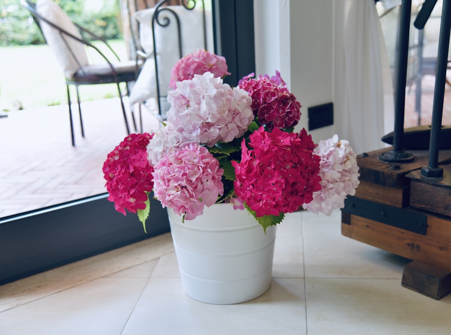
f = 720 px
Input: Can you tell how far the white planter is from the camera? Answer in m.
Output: 1.79 meters
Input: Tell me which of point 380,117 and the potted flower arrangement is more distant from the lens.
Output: point 380,117
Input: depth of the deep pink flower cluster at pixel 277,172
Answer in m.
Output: 1.56 meters
